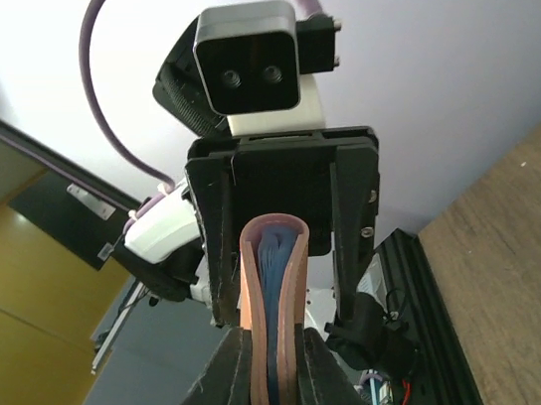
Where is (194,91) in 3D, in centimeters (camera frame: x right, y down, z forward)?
(-5.1, -7.4, 25.8)

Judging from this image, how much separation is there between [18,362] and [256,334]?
380.1 cm

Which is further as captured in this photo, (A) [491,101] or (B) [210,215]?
(A) [491,101]

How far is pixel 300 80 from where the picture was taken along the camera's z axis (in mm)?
188

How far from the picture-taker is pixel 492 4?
1.932ft

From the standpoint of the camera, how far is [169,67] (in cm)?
25.0

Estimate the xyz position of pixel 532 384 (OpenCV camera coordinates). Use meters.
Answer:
(0.271, 0.189, 0.397)

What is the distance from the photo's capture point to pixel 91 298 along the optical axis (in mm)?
3592

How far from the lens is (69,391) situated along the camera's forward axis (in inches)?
121.69

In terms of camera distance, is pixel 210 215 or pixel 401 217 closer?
pixel 210 215

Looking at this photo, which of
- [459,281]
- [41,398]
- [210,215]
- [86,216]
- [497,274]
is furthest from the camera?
[41,398]

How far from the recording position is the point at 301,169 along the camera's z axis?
19.5 centimetres

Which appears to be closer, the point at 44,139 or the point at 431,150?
the point at 431,150

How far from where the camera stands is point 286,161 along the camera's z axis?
193mm

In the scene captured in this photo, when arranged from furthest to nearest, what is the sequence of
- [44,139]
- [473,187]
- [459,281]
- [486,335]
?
[44,139]
[473,187]
[459,281]
[486,335]

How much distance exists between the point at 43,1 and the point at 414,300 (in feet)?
2.559

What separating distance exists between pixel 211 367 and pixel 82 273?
160.32 inches

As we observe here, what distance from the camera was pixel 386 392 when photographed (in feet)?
1.828

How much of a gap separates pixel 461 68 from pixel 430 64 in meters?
0.053

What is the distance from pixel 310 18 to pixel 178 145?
0.636 meters

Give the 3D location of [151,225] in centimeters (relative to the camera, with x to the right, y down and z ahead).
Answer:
(-13.8, 2.7, 44.8)

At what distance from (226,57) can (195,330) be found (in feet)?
12.878

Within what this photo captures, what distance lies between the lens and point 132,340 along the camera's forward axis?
3487mm
